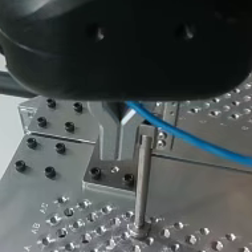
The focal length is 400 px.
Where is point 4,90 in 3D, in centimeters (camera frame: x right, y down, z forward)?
(-15.6, -4.6, 50.8)

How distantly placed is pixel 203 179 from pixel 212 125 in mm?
70

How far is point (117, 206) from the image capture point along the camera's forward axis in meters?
0.34

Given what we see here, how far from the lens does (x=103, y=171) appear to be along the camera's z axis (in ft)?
1.19

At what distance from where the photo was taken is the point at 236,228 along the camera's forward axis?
0.33m

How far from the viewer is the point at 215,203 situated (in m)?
0.35

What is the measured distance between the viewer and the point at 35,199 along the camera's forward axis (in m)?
0.35

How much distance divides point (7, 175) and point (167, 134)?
0.16 metres

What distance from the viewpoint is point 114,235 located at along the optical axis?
1.066 ft

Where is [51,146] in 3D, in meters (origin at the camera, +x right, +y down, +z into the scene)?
(-0.073, 0.020, 0.390)

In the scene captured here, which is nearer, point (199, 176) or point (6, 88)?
point (199, 176)

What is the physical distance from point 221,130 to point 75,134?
14.5 centimetres

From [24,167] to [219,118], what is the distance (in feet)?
0.66

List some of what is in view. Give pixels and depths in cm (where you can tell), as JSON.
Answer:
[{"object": "cable", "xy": [232, 157]}, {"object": "post", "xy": [143, 183], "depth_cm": 28.3}]

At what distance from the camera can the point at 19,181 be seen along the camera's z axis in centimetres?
36.0

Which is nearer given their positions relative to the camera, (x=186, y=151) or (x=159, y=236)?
(x=159, y=236)

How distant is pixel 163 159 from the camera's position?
382 millimetres

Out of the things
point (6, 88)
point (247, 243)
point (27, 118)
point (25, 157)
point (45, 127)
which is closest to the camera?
point (247, 243)
